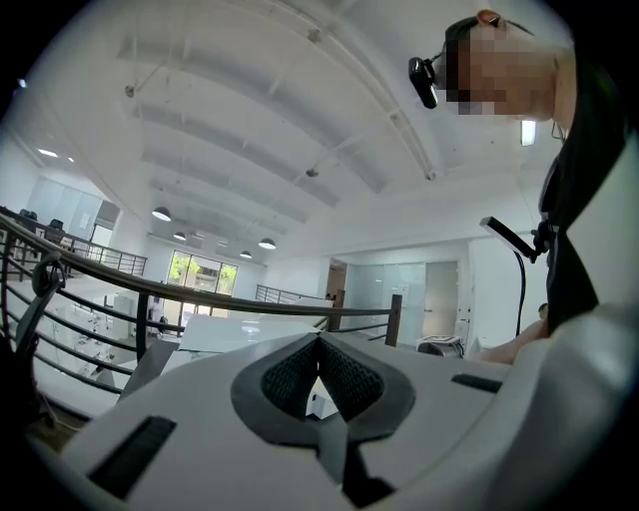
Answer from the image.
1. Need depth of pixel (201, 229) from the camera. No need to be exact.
223 in.
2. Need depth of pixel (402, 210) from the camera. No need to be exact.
117 in.
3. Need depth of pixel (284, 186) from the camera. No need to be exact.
161 in.
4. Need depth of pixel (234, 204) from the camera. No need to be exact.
191 in.
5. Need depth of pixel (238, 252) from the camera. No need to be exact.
262 in.
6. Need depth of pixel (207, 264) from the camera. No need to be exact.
238 in.
